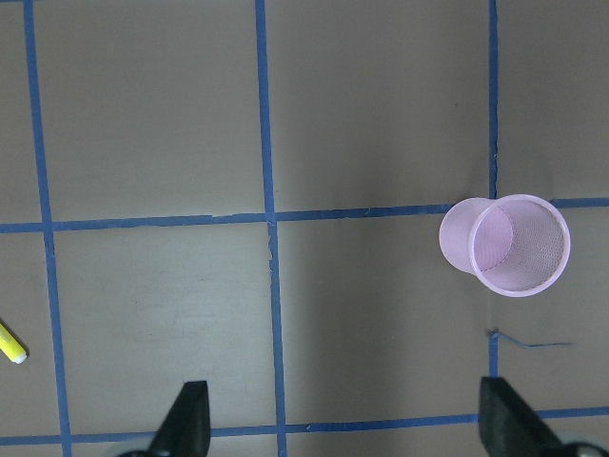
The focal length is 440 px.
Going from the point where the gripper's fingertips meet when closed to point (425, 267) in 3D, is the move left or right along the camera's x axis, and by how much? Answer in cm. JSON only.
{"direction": "right", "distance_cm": 11.8}

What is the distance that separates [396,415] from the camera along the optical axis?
0.50 metres

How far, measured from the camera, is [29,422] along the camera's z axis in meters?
0.49

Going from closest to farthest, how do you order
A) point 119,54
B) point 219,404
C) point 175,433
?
point 175,433
point 119,54
point 219,404

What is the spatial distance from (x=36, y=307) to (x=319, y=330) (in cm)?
31.1

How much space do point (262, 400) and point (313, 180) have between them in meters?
0.25

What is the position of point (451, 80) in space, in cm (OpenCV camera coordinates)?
(15.4, -16.0, 47.0)

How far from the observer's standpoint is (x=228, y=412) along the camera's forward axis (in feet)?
1.63

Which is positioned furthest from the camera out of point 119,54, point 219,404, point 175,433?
point 219,404

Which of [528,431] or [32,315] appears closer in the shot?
[528,431]

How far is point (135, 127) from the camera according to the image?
0.47m

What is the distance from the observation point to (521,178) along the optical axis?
1.571 feet

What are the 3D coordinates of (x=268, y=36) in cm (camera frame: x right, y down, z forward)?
(-4.0, -20.3, 46.3)

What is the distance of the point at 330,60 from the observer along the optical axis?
466 millimetres

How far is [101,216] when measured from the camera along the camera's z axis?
475mm

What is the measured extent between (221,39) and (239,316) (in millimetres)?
296

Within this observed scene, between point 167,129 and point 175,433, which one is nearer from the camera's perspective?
point 175,433

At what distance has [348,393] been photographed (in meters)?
0.50

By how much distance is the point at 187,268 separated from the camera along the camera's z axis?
0.48 m

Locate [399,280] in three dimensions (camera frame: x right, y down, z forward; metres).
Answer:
(0.101, 0.055, 0.486)

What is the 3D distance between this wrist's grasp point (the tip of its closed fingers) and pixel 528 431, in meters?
0.07

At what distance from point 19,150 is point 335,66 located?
1.139 ft

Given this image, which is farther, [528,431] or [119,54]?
[119,54]

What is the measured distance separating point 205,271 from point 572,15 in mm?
480

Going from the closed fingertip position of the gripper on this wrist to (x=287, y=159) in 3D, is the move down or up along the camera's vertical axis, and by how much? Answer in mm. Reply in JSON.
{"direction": "up", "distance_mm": 133}

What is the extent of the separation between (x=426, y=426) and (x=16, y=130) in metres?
0.55

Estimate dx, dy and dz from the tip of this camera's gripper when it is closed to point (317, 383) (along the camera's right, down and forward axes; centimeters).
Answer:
(-0.1, 11.4, 33.5)
